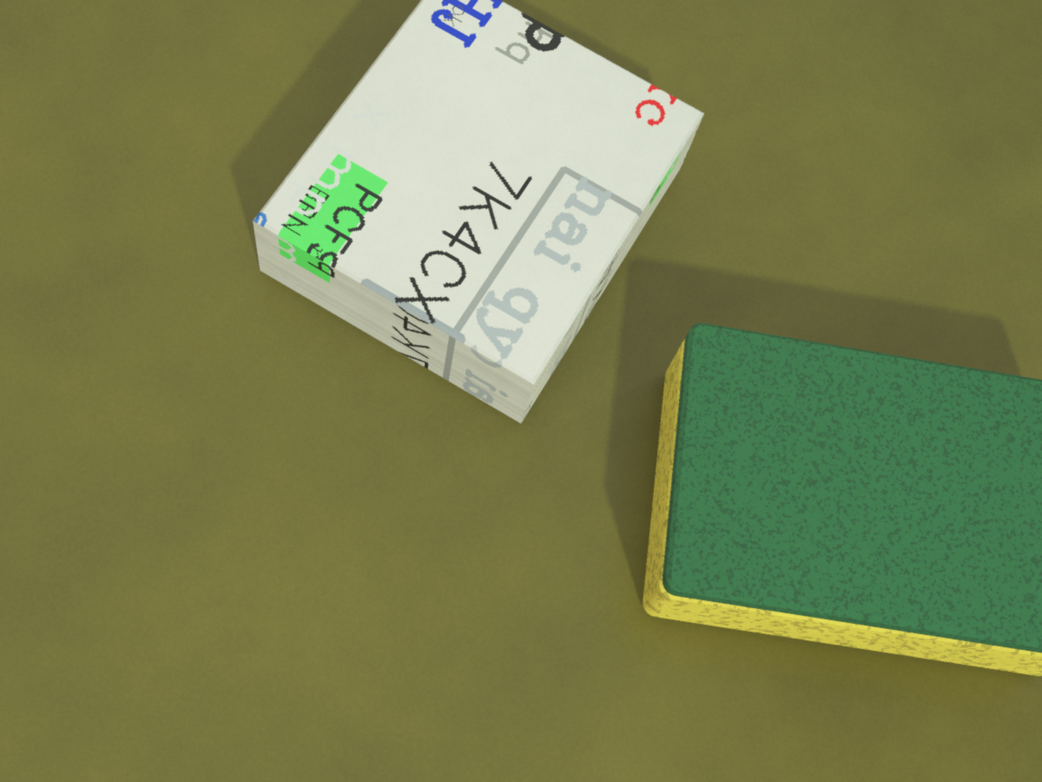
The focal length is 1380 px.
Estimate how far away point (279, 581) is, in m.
0.311
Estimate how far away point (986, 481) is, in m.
0.308
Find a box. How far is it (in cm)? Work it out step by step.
Position in the image: (476, 195)
Opposite edges: (380, 341), (560, 33)
Apparent size = √((560 − 380)² + (341 − 33)²) = 357 px
Physical size ≈ 8.7 cm
Depth = focal length × physical size / apparent size = 1380 × 8.7 / 357 = 33.6 cm
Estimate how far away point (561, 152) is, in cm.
32.7
